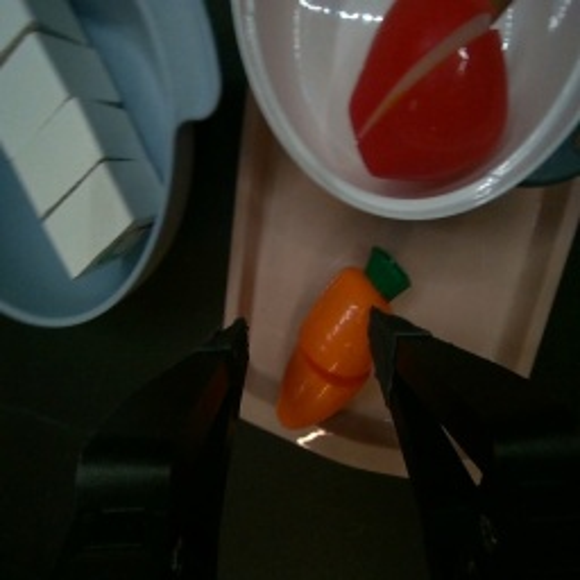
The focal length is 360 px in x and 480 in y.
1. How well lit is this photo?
Dim, with dark surroundings
2. When you look at this photo, can you tell me which of the two, the spot at pixel (338, 343) or the spot at pixel (180, 447), is positioned farther away from the camera that took it?
the spot at pixel (338, 343)
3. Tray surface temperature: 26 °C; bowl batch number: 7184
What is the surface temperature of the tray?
26 °C
4. What's the distance from my viewpoint to the spot at pixel (198, 415)? (Unit: mm) No need to be exact.
86 mm
5. How far away does the carrot located at (336, 359) sit from the point where this was shot? (Unit: mm) No need to be exact.
163 mm
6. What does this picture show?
A gripper's two dark jaws are positioned around a toy carrot on a pinkish tray, with a white bowl and a blue container nearby.
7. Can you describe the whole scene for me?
Seen from above, an orange toy carrot with a green top lies on a pinkish tray between two black gripper jaws. A white bowl holding a shiny red object with a pale stripe sits at the top right. At the top left, a blue container holds a row of white blocks, and the surface around everything is very dark.
